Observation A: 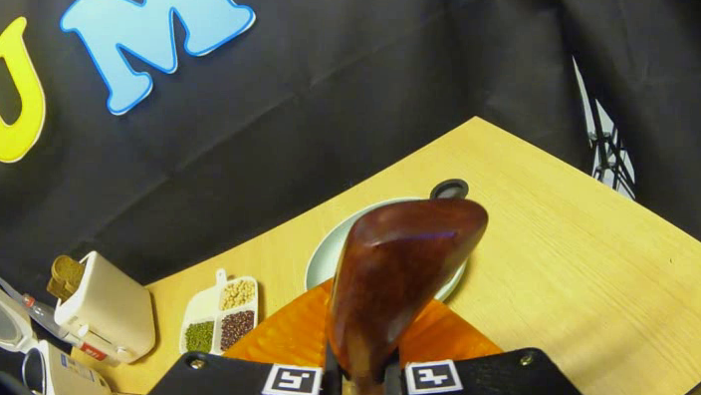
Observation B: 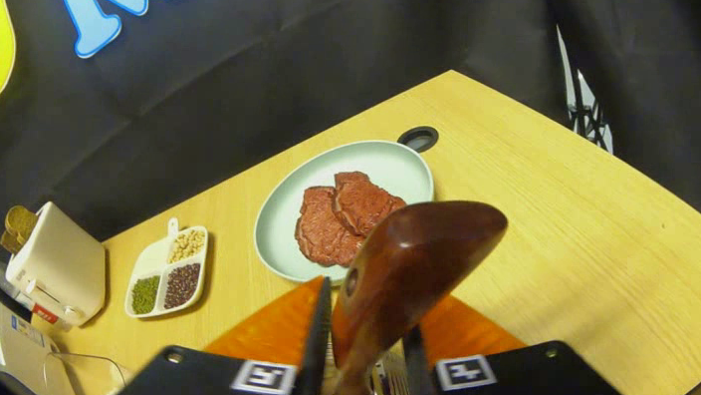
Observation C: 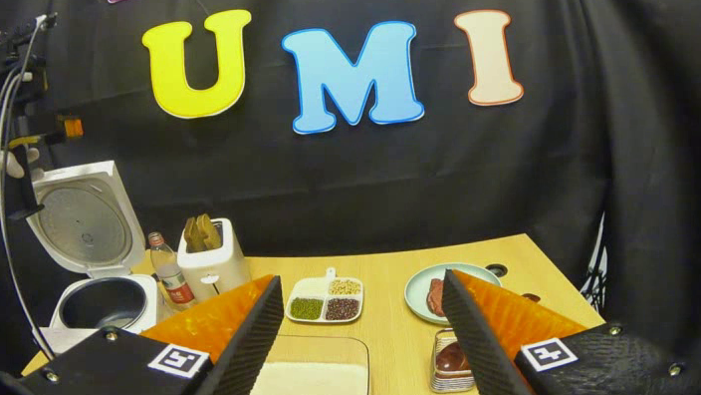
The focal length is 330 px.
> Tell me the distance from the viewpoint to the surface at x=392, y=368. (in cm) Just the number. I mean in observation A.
8.4
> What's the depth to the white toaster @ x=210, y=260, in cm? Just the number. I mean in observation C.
57.1
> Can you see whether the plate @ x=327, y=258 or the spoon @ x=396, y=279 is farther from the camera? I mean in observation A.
plate
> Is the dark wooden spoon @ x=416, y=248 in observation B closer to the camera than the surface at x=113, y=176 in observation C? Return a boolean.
true
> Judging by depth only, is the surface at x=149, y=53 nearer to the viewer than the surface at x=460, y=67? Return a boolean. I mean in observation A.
true
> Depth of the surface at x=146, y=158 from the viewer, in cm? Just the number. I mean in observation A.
54.5
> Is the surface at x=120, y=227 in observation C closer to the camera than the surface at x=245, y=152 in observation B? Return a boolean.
true
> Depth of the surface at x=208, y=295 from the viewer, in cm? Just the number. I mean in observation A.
46.4
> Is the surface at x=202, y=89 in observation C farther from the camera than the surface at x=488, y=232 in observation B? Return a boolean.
true
